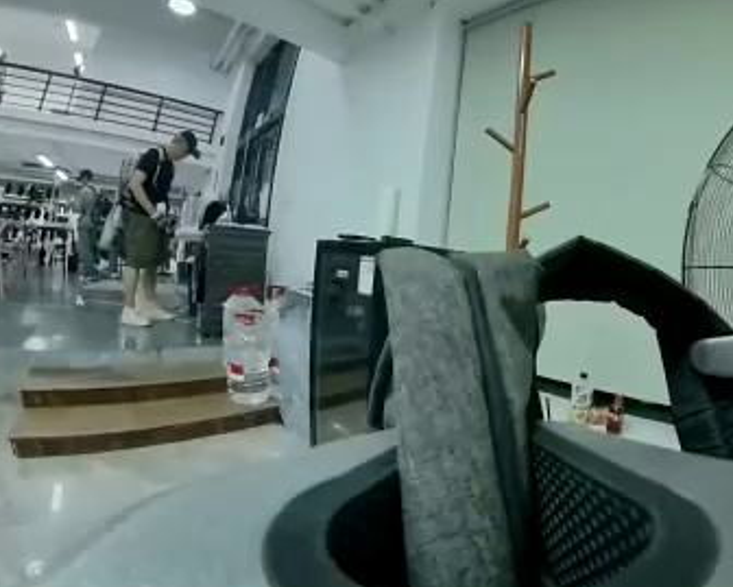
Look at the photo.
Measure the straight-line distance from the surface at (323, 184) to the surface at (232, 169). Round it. About 4.2 metres.
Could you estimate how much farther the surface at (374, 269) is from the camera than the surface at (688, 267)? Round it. About 0.5 metres.
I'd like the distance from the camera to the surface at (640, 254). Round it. About 1.0 metres.
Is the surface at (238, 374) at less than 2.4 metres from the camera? Yes.
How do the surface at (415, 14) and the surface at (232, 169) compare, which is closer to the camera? The surface at (415, 14).
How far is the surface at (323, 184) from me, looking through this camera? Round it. About 2.6 metres.
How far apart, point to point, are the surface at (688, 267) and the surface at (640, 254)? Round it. About 0.7 metres.
